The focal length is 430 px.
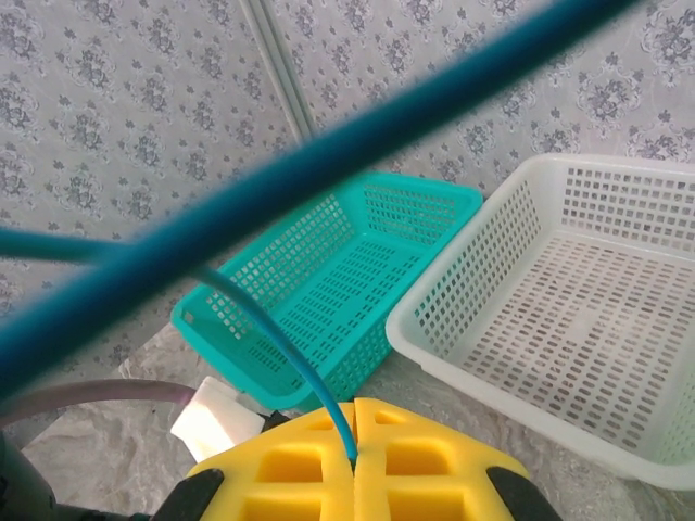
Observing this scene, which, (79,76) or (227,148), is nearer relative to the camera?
(79,76)

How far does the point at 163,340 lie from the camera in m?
0.662

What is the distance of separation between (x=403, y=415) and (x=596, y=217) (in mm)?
547

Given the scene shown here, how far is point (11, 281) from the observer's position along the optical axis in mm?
575

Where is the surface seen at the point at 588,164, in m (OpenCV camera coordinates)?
(0.290, -0.117, 0.510)

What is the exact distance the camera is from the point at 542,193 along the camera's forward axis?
55.0cm

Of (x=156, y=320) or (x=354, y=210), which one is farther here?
(x=156, y=320)

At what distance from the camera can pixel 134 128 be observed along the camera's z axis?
642 mm

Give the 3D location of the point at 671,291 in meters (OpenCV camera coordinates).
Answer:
(0.351, 0.033, 0.456)

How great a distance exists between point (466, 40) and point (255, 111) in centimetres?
40.5

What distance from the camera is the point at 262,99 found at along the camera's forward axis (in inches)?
31.19

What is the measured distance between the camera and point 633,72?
455mm

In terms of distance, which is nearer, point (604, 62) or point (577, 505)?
point (577, 505)

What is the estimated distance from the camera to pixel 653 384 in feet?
1.288

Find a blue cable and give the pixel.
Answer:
(270,338)

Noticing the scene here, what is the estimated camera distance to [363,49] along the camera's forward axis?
2.187 feet

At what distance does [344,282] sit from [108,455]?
0.378m

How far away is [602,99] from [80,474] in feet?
2.545
